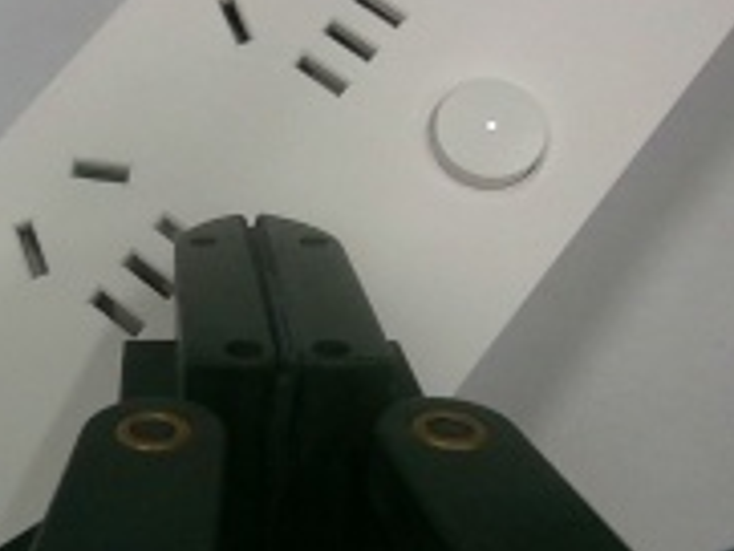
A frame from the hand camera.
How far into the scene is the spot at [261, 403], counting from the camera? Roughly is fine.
Close to 8 centimeters.

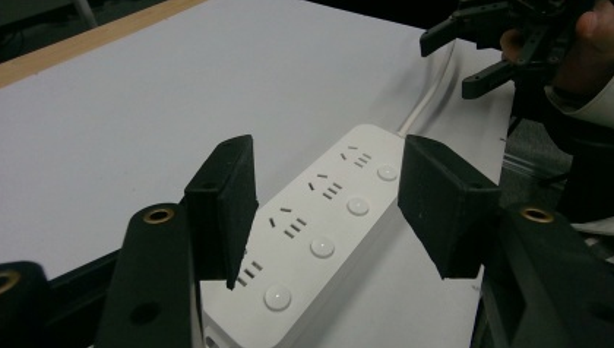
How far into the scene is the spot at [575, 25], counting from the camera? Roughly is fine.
Close to 27 centimeters.

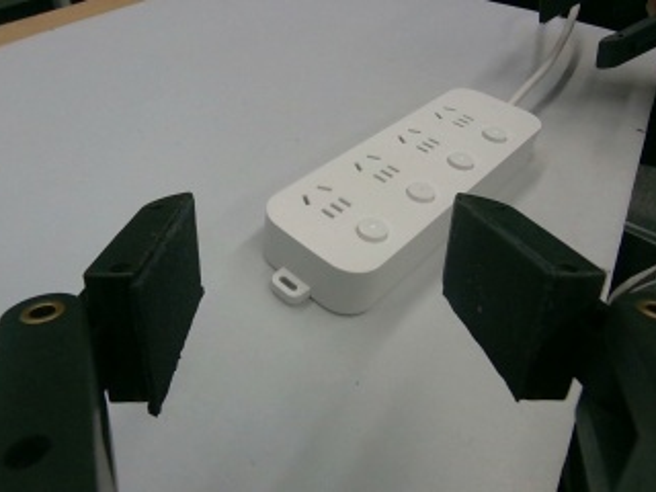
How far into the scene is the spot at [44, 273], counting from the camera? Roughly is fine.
Close to 22 centimeters.

